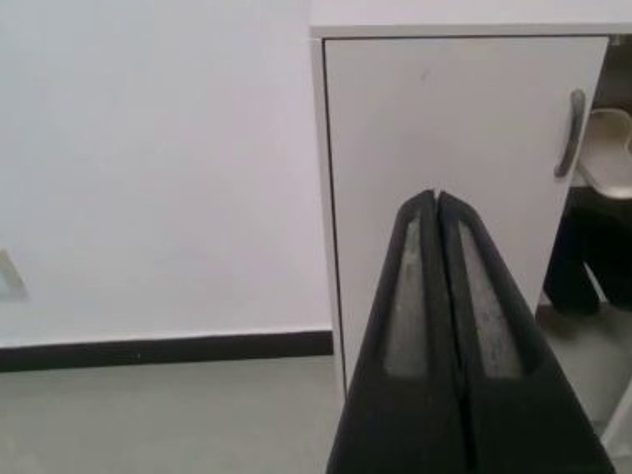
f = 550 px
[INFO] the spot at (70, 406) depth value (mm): 1033
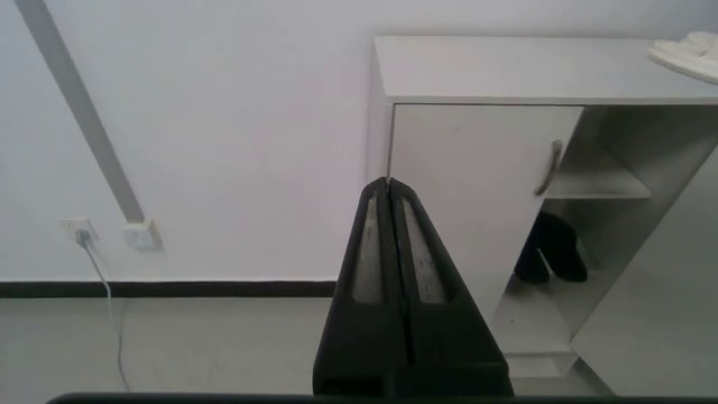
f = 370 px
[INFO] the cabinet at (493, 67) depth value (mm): 497
